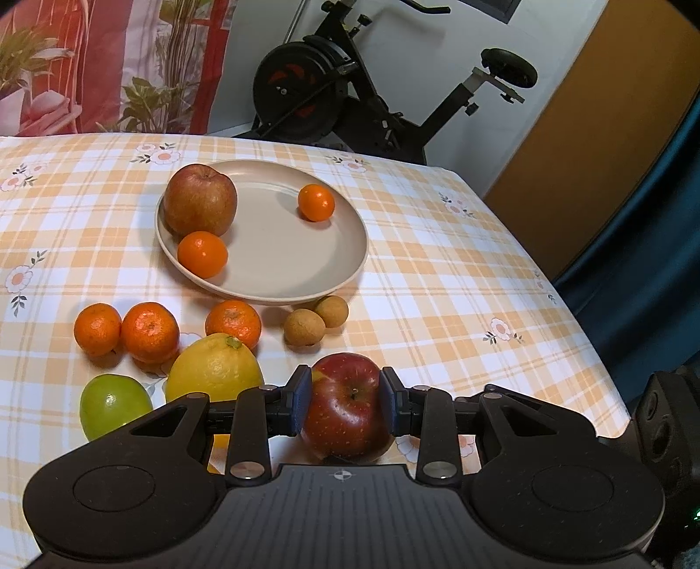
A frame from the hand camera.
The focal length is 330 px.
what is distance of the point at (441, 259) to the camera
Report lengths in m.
The depth is 0.378 m.
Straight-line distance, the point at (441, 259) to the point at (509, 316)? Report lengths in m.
That's roughly 0.108 m.
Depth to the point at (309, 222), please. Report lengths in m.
0.330 m.
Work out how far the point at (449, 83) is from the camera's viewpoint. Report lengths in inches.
It's 43.9 in away.
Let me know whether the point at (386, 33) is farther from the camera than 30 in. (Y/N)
Y
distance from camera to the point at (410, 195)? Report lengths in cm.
Somewhere near 45.9 cm.
